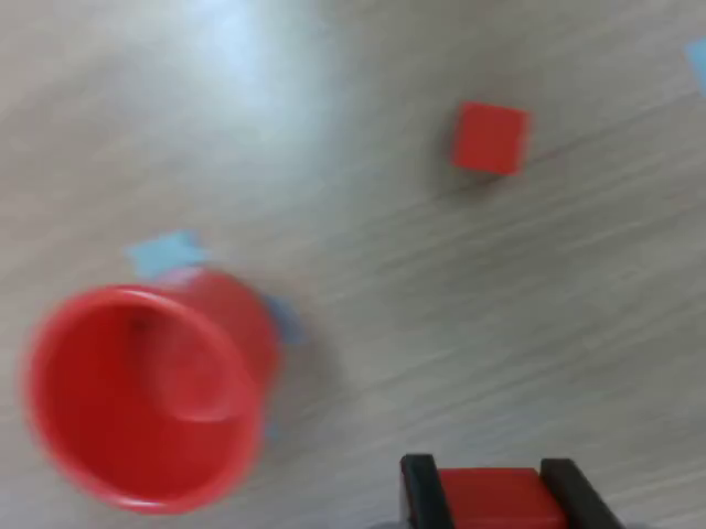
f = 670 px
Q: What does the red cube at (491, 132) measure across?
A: 1.0 inches
